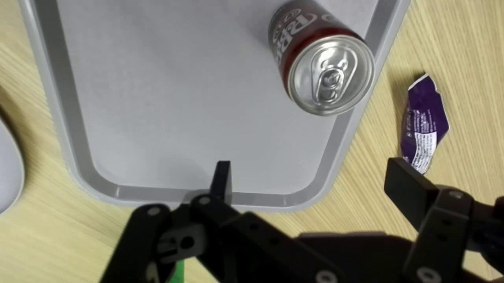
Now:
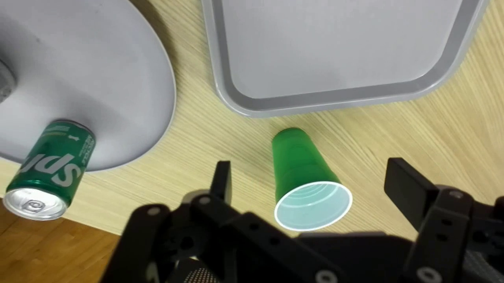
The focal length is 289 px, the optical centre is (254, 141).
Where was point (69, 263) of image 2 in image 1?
out of view
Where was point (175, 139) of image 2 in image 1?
[32, 207]
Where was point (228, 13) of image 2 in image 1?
[85, 105]
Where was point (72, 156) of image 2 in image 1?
out of view
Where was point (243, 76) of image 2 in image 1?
[106, 162]
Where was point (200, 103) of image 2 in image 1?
[60, 178]
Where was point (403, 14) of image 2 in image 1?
[271, 136]
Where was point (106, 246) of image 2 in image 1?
hidden
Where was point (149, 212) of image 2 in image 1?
on the gripper
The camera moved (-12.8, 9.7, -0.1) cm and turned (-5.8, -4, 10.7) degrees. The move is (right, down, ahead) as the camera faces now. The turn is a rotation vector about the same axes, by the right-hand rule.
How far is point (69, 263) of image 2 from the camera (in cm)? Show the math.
In image 1: out of view, so can't triangulate
Depth by eye ≈ 189.1 cm
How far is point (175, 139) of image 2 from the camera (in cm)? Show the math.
In image 1: (32, 207)
Lens distortion: small
Corrected for the turn = (32, 207) rotated by (5.8, 4, -10.7) degrees = (79, 210)
Disparity in x = 79 - 175 = -96 px
Pixels from centre = 79 - 254 = -175 px
Depth = (focal length · move right - pixels from centre · move ahead) / disparity = (289 · (-12.8) - (-175) · (-0.1)) / (-96) = (-3699.2 - 17.5) / (-96) = -3716.7 / (-96) = 38.7 cm
